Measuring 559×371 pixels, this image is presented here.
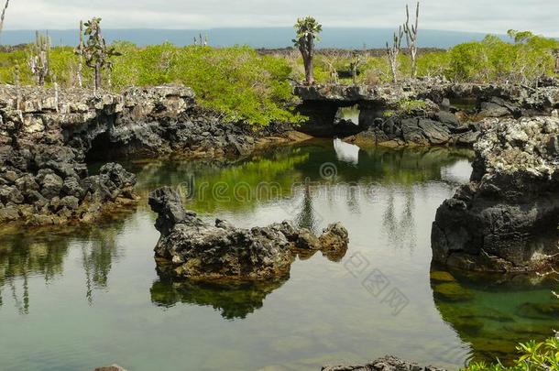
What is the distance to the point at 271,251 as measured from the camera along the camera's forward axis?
35688mm

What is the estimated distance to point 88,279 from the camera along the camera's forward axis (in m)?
35.6

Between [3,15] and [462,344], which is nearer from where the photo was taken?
[462,344]

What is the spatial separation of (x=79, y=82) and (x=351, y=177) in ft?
113

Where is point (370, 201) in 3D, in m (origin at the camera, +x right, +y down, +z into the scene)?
(7.21, 1.30, 53.19)

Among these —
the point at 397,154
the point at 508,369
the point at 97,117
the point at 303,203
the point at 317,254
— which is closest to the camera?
the point at 508,369

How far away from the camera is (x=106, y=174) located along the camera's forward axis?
50750mm

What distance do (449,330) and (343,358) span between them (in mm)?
5873

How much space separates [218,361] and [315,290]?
29.2 feet

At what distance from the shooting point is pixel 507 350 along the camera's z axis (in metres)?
27.3

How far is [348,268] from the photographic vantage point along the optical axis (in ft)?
122

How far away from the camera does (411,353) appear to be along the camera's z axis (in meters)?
27.0

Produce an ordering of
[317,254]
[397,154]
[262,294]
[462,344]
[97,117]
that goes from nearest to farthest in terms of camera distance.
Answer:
[462,344]
[262,294]
[317,254]
[97,117]
[397,154]

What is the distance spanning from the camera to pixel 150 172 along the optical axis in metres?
65.2

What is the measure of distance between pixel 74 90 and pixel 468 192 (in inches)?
1758

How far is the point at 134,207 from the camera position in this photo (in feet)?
163

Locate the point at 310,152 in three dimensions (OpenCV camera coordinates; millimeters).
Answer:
(3607, -3877, 79000)

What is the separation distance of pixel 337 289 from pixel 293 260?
463 centimetres

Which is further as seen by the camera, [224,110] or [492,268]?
[224,110]

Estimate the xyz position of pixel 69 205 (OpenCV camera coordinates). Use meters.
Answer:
(-14.36, 1.38, 45.91)

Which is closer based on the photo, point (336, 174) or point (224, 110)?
point (336, 174)

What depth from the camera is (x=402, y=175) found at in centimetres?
6506

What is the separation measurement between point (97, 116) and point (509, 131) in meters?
41.1
